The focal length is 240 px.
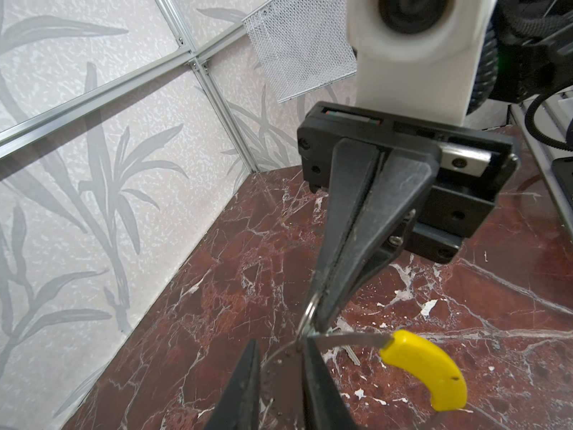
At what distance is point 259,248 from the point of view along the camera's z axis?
54.5cm

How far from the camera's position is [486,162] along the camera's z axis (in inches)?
4.27

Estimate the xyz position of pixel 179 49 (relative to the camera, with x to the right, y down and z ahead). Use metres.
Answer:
(-0.301, -0.432, 0.666)

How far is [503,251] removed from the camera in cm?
33.0

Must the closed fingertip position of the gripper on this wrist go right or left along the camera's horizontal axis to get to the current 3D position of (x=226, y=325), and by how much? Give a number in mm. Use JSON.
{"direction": "left", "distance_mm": 105}

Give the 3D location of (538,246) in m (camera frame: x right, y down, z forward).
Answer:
(0.322, 0.038, 0.317)

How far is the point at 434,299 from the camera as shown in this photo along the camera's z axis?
0.321 meters

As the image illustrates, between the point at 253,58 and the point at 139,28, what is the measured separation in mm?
292

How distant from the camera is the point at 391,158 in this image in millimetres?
111

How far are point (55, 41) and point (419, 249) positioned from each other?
0.716m

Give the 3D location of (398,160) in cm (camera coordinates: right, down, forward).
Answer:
(5.0, -2.3, 10.9)

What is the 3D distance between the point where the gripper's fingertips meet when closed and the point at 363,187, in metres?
0.075

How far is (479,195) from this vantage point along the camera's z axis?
0.116 metres

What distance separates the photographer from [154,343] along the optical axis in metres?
0.470

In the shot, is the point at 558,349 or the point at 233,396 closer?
the point at 233,396

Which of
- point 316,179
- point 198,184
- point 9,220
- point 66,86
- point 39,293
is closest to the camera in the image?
point 316,179

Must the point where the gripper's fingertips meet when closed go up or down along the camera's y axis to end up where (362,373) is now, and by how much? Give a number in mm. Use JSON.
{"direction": "down", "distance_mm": 129}

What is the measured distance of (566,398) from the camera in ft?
0.724

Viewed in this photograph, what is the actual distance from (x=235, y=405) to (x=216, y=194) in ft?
2.516

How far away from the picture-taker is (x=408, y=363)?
0.335ft

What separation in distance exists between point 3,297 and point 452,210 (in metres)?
0.639

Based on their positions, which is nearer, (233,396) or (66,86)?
(233,396)

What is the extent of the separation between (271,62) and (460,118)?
601mm

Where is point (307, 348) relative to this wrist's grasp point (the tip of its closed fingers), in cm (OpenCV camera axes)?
(1.1, -0.7, -1.0)

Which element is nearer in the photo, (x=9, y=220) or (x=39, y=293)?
(x=9, y=220)

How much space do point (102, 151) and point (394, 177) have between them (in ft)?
2.080

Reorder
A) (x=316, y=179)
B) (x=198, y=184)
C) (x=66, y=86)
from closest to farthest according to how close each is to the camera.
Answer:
(x=316, y=179) < (x=66, y=86) < (x=198, y=184)
